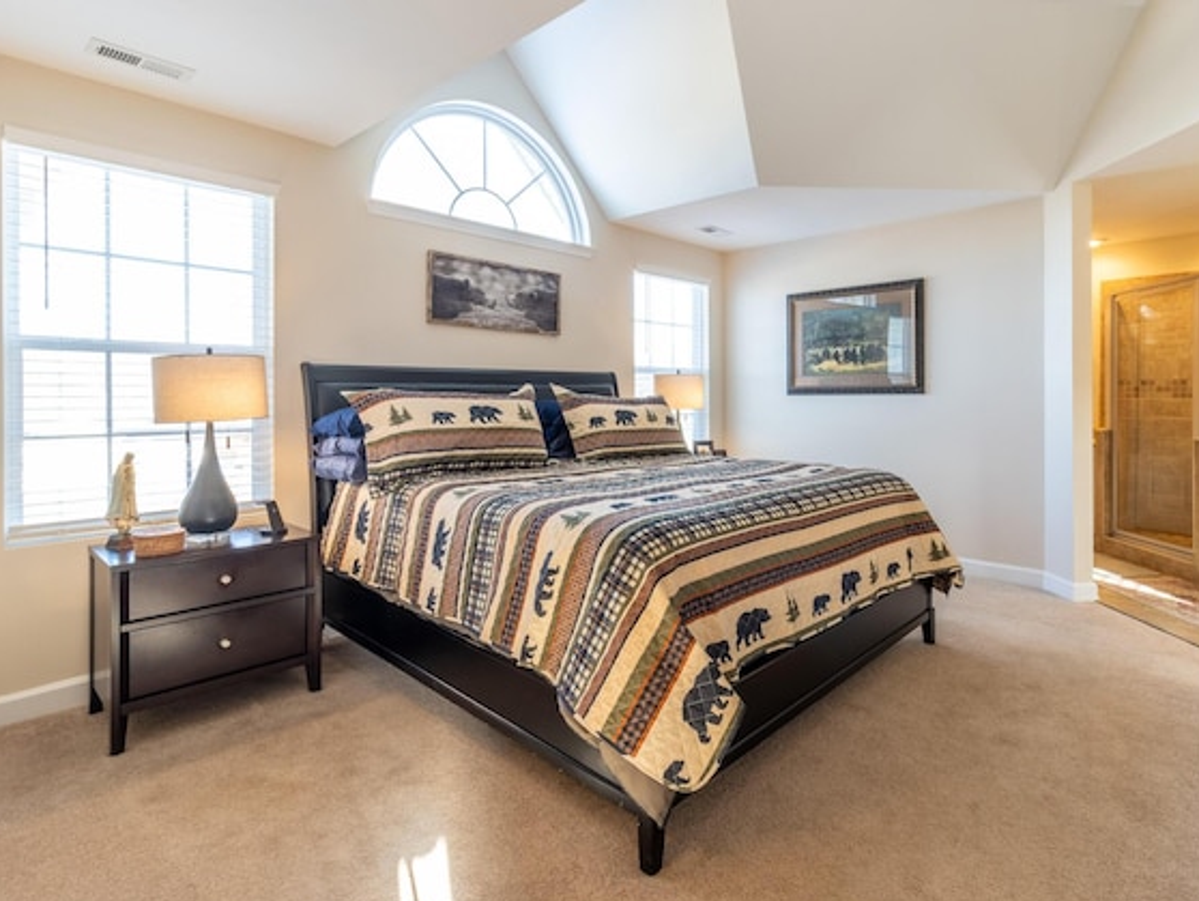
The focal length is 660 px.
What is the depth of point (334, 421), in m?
2.94
